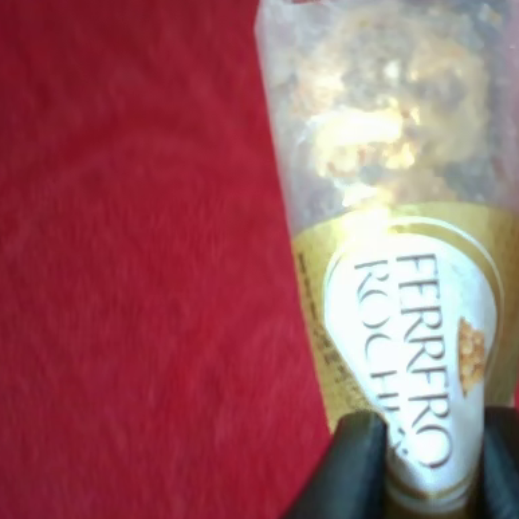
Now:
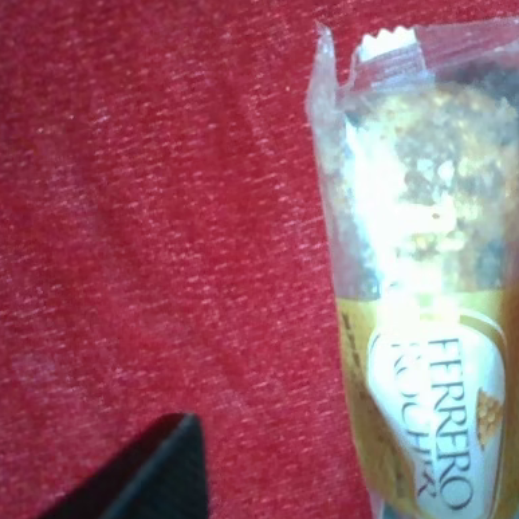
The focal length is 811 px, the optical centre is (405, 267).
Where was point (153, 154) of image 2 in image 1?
hidden
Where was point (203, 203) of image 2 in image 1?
hidden
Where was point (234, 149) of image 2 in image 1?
hidden
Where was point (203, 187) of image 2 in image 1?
hidden
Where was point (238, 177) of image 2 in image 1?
hidden
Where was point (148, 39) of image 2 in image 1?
hidden
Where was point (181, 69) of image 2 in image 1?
hidden
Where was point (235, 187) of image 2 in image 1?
hidden
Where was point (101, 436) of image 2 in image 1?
hidden
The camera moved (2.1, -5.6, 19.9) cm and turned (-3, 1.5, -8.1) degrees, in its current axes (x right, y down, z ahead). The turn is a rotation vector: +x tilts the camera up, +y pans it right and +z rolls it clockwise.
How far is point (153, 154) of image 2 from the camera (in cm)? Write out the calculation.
In image 1: hidden, so can't triangulate
Depth by eye ≈ 17.8 cm
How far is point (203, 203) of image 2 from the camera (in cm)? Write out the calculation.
In image 1: hidden, so can't triangulate
Depth by eye ≈ 17.7 cm
